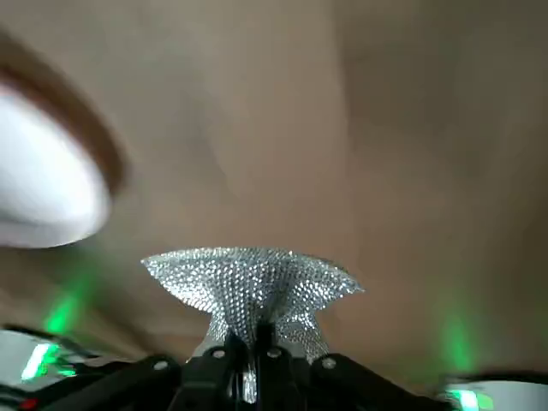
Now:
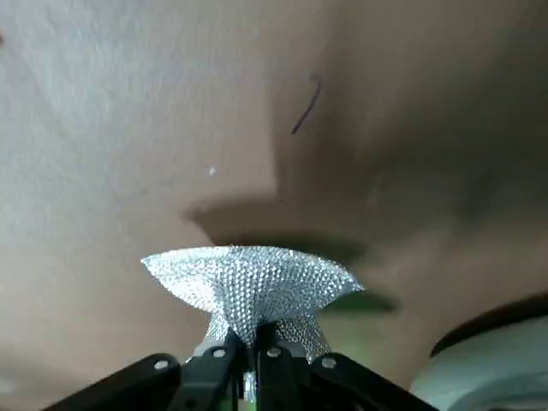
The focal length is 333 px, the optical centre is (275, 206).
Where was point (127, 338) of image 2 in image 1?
[422, 245]
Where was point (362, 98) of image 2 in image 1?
out of view
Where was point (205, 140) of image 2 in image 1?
out of view
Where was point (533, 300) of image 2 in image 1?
out of view
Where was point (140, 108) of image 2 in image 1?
out of view
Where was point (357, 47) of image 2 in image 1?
out of view
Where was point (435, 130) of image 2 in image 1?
out of view
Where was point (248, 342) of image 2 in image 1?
moved
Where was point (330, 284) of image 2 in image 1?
moved
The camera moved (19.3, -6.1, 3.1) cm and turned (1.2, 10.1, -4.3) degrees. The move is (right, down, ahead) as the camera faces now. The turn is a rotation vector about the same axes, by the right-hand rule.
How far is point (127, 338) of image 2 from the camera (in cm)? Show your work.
In image 1: (422, 245)
Lens distortion: small
Without the rotation = (422, 245) rotated by (-1.2, -10.1, 4.3) degrees = (353, 258)
Shift in x = 353 - 127 = 226 px
Pixels from centre = 353 - 275 = 78 px
Depth = (focal length * move right - pixels from centre * move ahead) / shift = (333 * 19.3 - 78 * 3.1) / 226 = (6426.9 - 241.8) / 226 = 6185.1 / 226 = 27.4 cm
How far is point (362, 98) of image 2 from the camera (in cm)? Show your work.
In image 1: out of view, so can't triangulate
Estimated depth ≈ 9.3 cm
